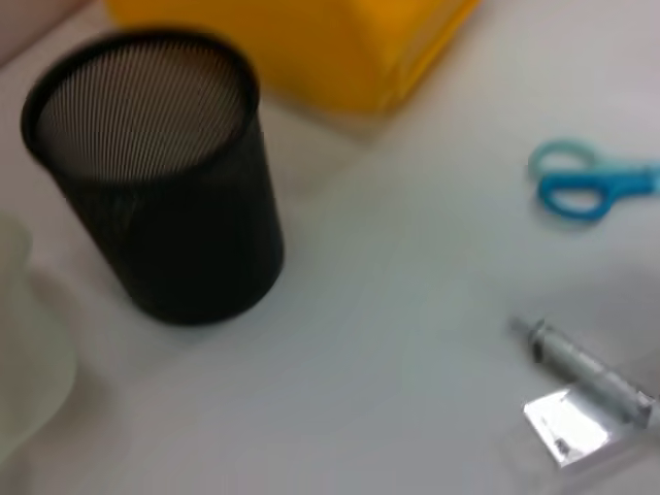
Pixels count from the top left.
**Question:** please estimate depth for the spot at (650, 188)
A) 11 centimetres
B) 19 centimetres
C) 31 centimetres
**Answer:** C

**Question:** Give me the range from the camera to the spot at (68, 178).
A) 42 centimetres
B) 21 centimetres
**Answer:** B

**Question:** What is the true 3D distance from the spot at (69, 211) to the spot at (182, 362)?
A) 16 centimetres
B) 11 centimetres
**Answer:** B

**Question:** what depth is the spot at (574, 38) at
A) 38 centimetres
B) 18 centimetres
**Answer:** A

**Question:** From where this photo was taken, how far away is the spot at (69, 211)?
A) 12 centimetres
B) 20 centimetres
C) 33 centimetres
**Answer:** C

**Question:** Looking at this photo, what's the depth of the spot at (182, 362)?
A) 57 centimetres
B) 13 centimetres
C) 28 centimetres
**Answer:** C

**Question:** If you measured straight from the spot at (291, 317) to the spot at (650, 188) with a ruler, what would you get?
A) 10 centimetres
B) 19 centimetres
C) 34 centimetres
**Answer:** B

